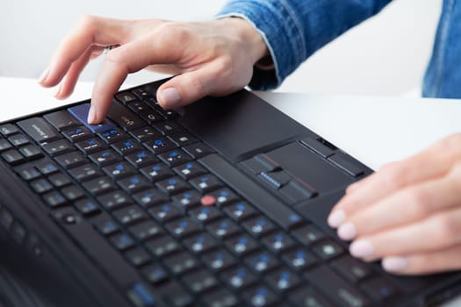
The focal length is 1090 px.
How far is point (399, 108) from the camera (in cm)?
83.4
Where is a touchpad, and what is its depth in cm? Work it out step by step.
Pixel: (310, 167)
Edge pixels: (273, 150), (349, 183)
Size in pixels = sqrt((349 - 273)^2 + (183 - 150)^2) = 83 px
Physical size: about 5.5 cm
Distance from the camera = focal length * physical size / size in pixels = 1090 * 5.5 / 83 = 72.2 cm
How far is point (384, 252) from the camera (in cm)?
63.6
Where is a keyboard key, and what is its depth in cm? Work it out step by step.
Pixel: (83, 117)
Edge pixels: (70, 107), (108, 129)
Size in pixels = sqrt((108 - 70)^2 + (129 - 107)^2) = 44 px
Physical size: about 3.1 cm
Distance from the camera = focal length * physical size / size in pixels = 1090 * 3.1 / 44 = 76.8 cm
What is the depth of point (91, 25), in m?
0.849
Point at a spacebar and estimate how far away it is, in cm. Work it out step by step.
Pixel: (251, 191)
Edge pixels: (205, 157), (297, 224)
Size in pixels = sqrt((297 - 205)^2 + (224 - 157)^2) = 114 px
Physical size: about 7.2 cm
Distance from the camera = focal length * physical size / size in pixels = 1090 * 7.2 / 114 = 68.8 cm
